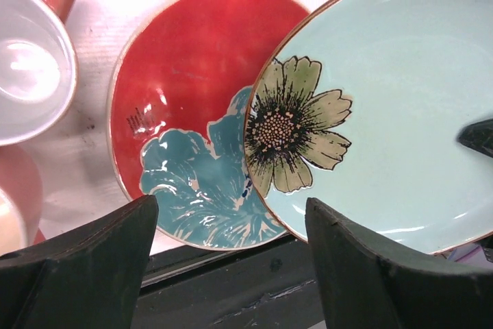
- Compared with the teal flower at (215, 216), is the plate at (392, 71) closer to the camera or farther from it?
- closer
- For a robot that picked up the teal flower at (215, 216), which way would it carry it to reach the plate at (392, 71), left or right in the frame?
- right
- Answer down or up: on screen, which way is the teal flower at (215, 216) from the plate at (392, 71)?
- down
